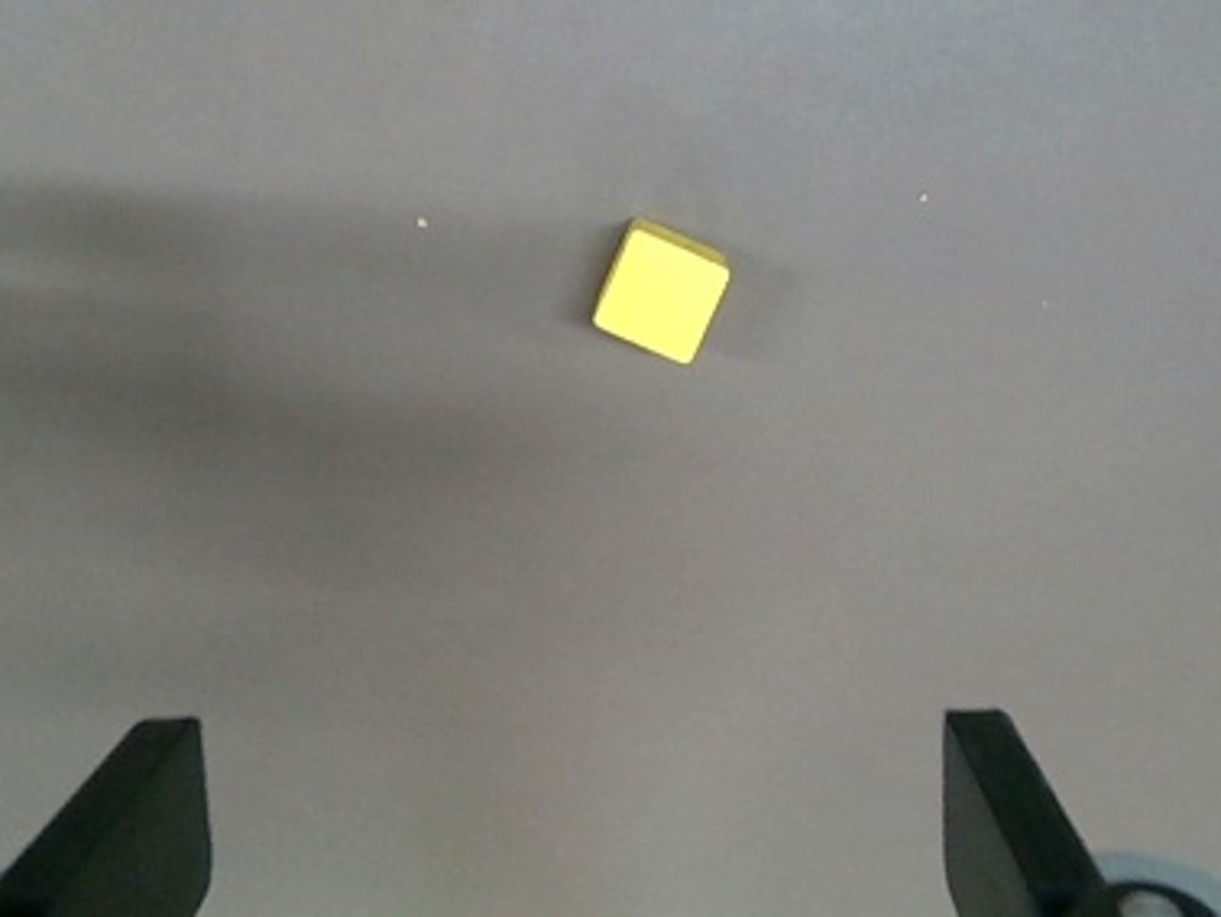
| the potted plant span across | Not in the image. |
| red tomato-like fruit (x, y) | Not in this picture. |
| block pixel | 665,293 |
